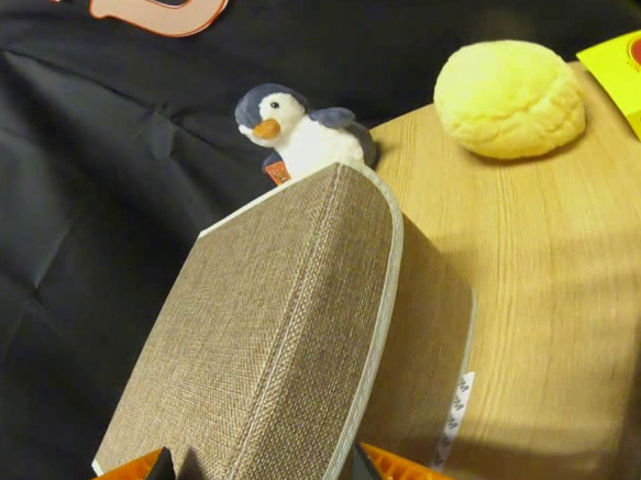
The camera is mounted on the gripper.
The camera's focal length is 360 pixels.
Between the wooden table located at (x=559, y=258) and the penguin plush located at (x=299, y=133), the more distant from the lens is the penguin plush.
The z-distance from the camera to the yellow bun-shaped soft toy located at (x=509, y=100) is 28.6 cm.
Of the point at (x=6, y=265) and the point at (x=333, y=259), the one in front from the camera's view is the point at (x=333, y=259).
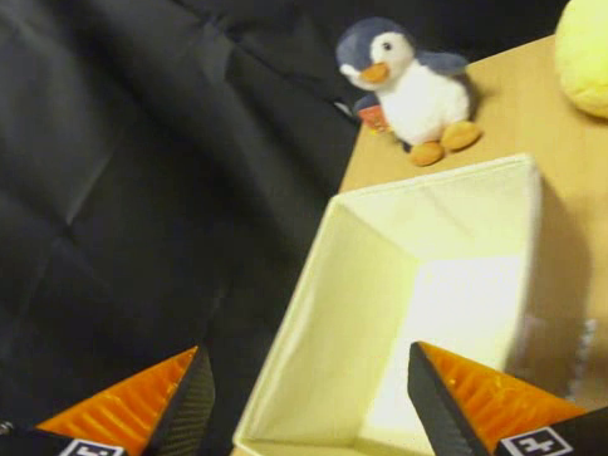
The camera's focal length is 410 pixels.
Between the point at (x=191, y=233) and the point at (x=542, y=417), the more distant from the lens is the point at (x=191, y=233).
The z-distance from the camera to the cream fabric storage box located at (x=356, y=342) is 40.3 cm.
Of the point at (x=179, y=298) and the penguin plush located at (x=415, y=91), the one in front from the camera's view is the penguin plush located at (x=415, y=91).
